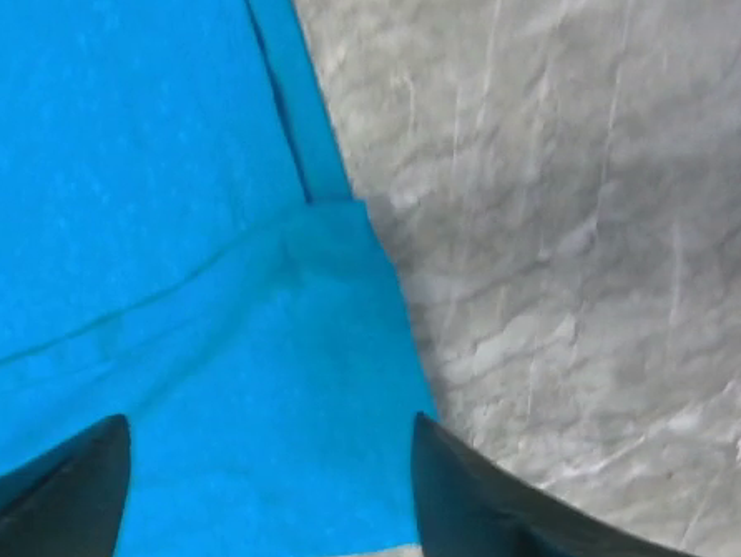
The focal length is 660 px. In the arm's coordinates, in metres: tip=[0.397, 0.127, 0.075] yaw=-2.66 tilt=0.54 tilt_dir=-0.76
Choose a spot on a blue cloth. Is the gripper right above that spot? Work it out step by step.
Blue cloth: at (32, 221)
Spot straight below the gripper: (312, 344)
Error right in the picture ≈ -0.089 m
Error up in the picture ≈ 0.036 m
Picture right, in the arm's axes = (cos(yaw), sin(yaw)) = (cos(-2.66), sin(-2.66)) = (-0.886, -0.463)
Picture up, in the arm's axes = (-sin(yaw), cos(yaw)) = (0.463, -0.886)
Move = error right × picture right + error up × picture up = -0.089 × (-0.886, -0.463) + 0.036 × (0.463, -0.886) = (0.096, 0.009) m
Target = tip + move = (0.397, 0.127) + (0.096, 0.009) = (0.493, 0.136) m
Length of the move = √(0.096² + 0.009²) = 0.096 m
Lined up (within 0.02 m)? 0.096 ≥ 0.02, so no
